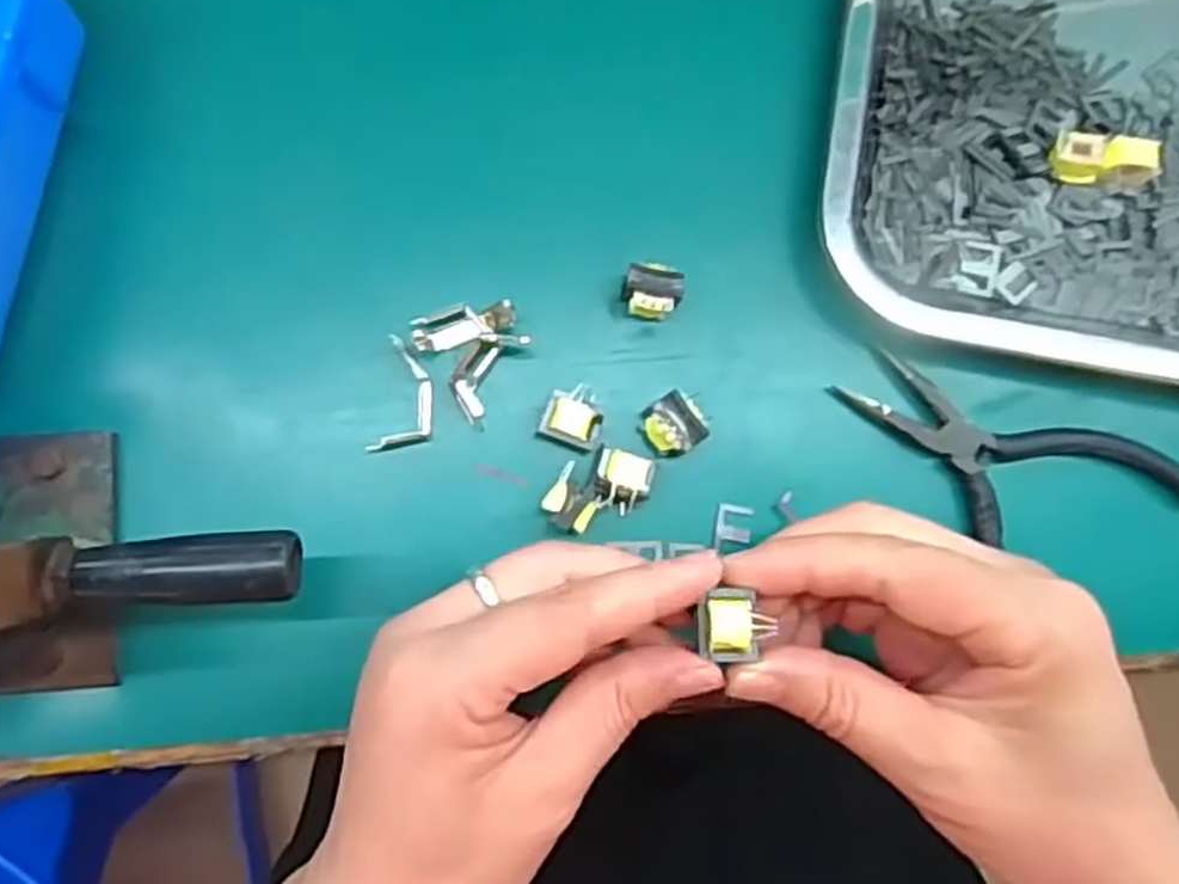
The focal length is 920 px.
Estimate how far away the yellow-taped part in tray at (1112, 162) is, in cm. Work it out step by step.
Edge pixels: (1049, 156), (1161, 166)
Real size: about 4.0 cm
Apparent size = sqrt((1161 - 1049)^2 + (166 - 156)^2) = 112 px
Distance from the camera = focal length * real size / apparent size = 920 * 4.0 / 112 = 32.9 cm
